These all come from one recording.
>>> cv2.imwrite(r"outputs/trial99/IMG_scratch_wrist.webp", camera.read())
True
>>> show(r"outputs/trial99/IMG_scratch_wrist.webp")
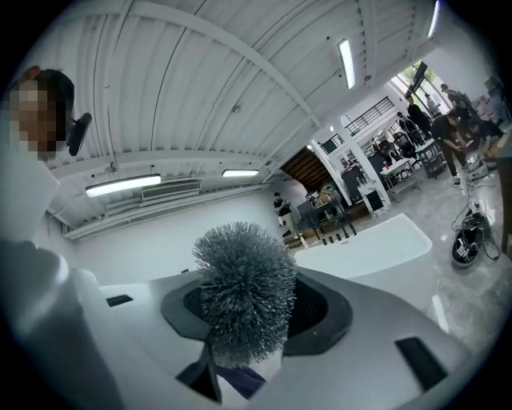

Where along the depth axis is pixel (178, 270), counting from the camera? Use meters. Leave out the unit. 2.15
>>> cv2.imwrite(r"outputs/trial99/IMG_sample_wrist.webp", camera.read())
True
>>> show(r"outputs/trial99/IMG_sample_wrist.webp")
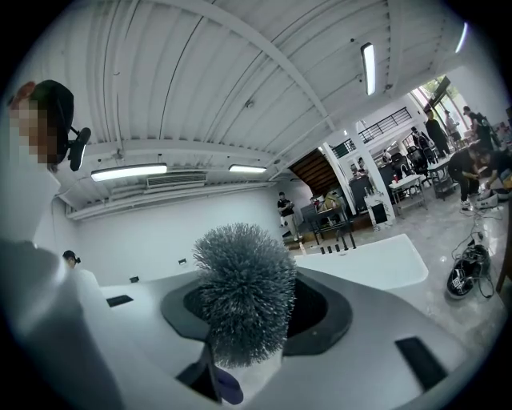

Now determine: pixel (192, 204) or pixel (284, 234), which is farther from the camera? pixel (284, 234)
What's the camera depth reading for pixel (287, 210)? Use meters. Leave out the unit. 3.76
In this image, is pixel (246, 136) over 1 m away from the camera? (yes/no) yes
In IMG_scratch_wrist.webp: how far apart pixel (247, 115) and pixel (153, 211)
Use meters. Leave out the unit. 2.56
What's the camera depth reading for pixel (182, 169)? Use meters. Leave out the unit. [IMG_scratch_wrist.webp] 2.05
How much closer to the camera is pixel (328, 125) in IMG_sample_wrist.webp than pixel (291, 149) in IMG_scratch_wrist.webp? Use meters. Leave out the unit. 0.81
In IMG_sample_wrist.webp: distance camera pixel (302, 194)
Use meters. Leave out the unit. 6.06
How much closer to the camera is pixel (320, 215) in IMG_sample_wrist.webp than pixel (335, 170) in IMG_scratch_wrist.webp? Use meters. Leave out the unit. 0.53
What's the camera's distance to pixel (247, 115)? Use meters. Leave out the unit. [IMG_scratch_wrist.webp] 1.74
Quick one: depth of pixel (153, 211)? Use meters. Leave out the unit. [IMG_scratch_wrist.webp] 2.04
